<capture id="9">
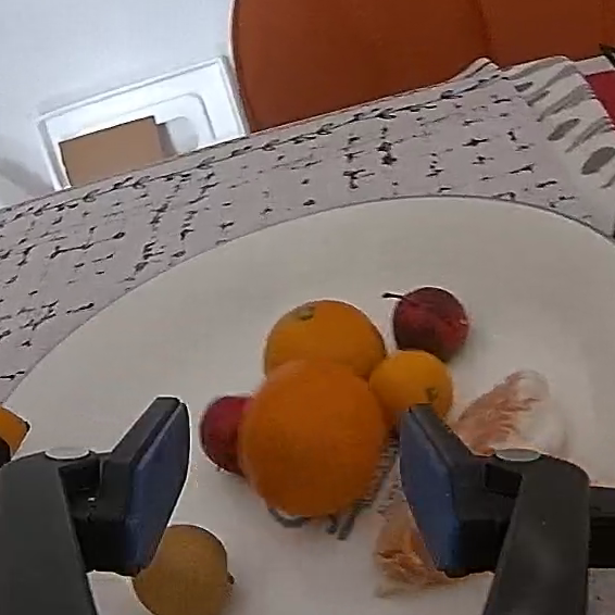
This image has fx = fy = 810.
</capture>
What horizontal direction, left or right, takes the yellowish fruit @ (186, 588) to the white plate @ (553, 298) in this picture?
right
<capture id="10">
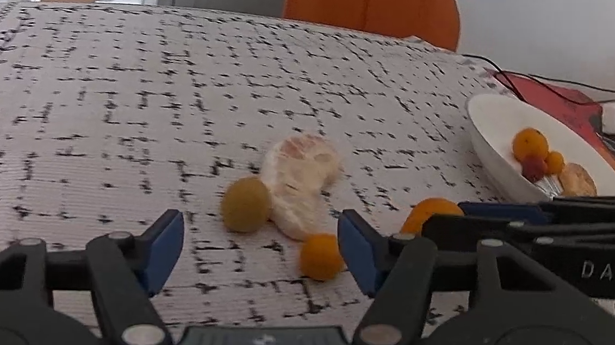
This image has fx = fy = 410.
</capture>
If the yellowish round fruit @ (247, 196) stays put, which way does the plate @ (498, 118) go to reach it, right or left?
left
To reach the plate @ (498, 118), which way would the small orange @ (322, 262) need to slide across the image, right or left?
right
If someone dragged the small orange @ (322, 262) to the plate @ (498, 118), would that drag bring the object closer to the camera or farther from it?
farther
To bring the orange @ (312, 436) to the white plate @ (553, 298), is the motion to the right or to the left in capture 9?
right
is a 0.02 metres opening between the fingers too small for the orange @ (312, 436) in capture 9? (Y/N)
Y
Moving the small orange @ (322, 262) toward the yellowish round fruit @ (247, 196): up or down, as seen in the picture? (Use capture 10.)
up
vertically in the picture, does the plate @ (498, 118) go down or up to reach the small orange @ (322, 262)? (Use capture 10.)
down
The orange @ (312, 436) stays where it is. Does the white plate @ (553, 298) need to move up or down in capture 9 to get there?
down
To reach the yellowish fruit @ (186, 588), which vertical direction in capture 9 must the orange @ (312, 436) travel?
down
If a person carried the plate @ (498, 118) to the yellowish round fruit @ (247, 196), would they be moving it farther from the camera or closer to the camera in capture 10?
closer
